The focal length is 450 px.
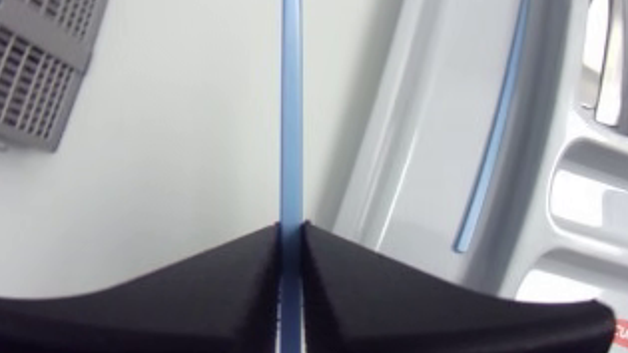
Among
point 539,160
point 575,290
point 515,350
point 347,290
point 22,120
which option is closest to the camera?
point 515,350

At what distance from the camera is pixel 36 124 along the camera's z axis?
10.26 inches

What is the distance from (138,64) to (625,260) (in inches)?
12.29

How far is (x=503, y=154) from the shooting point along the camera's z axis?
23.1 cm

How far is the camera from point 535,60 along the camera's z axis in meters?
0.231

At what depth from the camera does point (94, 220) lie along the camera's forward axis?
27.7 centimetres

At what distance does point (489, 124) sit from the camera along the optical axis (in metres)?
0.236

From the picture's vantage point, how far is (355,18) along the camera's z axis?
26.0 cm

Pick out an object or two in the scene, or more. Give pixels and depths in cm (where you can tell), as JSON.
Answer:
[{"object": "blue straw", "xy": [288, 40]}, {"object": "organizer", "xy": [461, 40], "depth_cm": 24.5}]

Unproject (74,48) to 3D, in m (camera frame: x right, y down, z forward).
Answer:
(-0.164, -0.084, 0.271)

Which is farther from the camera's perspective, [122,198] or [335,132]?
[122,198]

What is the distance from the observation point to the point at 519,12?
0.238 metres

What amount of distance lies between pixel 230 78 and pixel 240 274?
0.220 m

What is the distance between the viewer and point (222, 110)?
26.9 cm

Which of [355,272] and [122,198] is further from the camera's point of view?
[122,198]

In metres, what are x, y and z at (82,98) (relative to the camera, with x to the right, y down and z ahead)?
(-0.166, -0.052, 0.293)

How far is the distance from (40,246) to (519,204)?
1.008ft

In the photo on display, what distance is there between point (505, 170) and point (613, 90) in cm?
8.5
